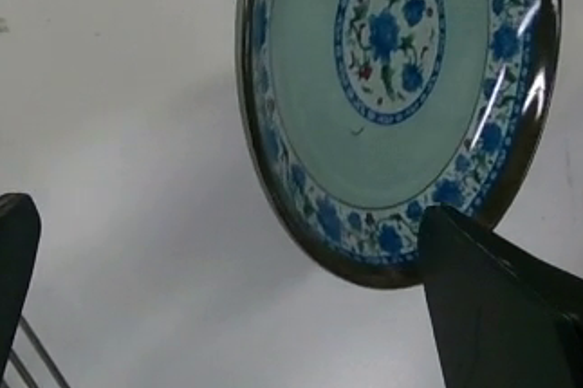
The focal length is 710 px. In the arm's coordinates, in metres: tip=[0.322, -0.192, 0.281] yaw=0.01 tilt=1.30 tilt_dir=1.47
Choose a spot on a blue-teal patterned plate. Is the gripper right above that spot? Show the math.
Blue-teal patterned plate: at (399, 35)
Spot straight below the gripper: (51, 343)
Gap right in the picture: about 0.066 m
Gap up in the picture: about 0.072 m
Picture right, in the arm's axes = (cos(yaw), sin(yaw)) = (cos(0.01), sin(0.01)) = (1.000, 0.010)
Picture up, in the arm's axes = (-sin(yaw), cos(yaw)) = (-0.010, 1.000)
Move = gap right * picture right + gap up * picture up = 0.066 * (1.000, 0.010) + 0.072 * (-0.010, 1.000) = (0.065, 0.073) m
Target = tip + move = (0.322, -0.192) + (0.065, 0.073) = (0.387, -0.119) m
Distance to move = sqrt(0.065^2 + 0.073^2) = 0.098 m
Lined up (within 0.02 m)? 0.098 >= 0.02, so no
